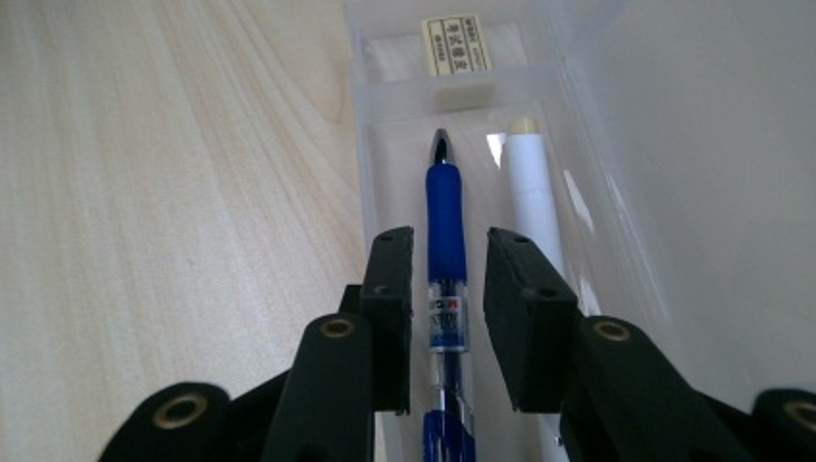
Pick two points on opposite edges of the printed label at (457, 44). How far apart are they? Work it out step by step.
Real span ~ 2.1 cm
Edges: (426, 48), (483, 41)
Span in pixels = sqrt((483 - 426)**2 + (48 - 41)**2) = 57 px
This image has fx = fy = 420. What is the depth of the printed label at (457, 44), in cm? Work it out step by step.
Distance = focal length * real span / span in pixels = 420 * 2.1 / 57 = 15.5 cm
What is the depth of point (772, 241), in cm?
13.3
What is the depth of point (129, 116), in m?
0.163
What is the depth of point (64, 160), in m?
0.157
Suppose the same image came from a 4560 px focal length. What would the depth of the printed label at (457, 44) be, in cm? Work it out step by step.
Distance = focal length * real span / span in pixels = 4560 * 2.1 / 57 = 168.0 cm
